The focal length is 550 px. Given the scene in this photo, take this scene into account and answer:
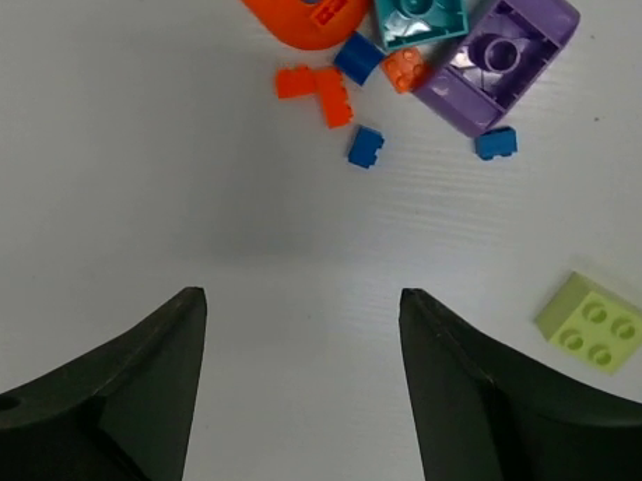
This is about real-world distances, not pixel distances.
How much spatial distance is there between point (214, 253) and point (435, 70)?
12.9cm

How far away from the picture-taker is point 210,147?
0.24m

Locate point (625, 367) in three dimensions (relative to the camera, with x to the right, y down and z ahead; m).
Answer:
(0.153, 0.064, 0.281)

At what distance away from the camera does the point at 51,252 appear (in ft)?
0.86

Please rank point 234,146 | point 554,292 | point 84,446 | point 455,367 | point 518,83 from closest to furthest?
point 84,446 → point 455,367 → point 518,83 → point 234,146 → point 554,292

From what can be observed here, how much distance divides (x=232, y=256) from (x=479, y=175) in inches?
4.68

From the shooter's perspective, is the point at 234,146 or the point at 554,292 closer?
the point at 234,146

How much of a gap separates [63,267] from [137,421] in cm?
20.2

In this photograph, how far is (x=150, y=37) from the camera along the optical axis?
224mm

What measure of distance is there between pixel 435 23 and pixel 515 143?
0.205 feet

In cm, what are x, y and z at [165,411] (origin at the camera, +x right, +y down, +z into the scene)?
(-3.0, 3.3, 10.7)

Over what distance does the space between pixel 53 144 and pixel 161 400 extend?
0.594 feet

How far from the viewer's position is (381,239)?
0.26 m

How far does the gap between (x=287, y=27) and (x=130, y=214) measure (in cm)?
11.2

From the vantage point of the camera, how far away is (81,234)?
259 mm

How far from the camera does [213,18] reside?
0.724 feet

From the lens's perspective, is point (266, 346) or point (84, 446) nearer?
point (84, 446)

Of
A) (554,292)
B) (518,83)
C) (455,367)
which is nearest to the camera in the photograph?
(455,367)

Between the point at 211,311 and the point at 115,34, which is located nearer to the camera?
the point at 115,34

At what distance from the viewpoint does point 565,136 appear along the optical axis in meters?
0.24

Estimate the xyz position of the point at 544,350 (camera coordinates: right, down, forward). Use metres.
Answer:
(0.111, 0.054, 0.278)

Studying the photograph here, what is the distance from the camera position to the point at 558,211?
25.0 centimetres

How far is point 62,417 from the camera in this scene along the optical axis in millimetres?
64
